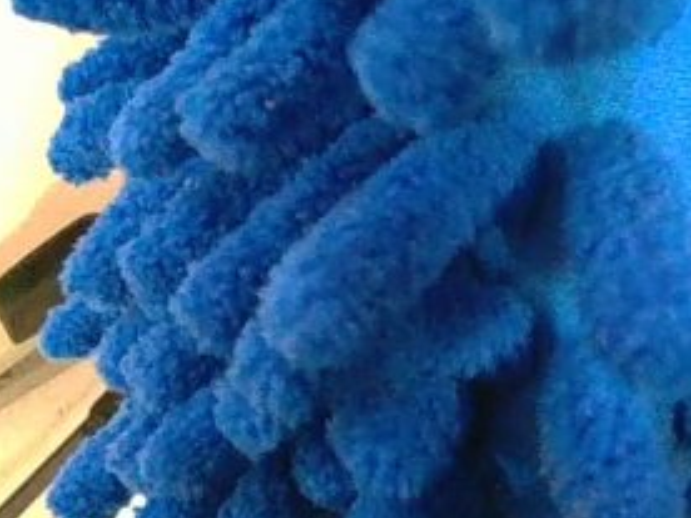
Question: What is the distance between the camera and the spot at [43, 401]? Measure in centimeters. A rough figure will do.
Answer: 45 cm

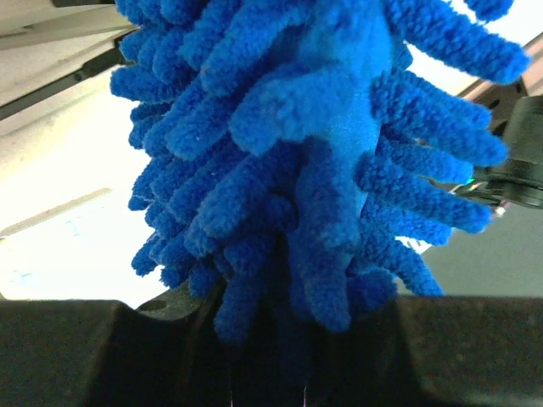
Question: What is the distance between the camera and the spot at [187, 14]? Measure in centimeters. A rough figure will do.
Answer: 8 cm

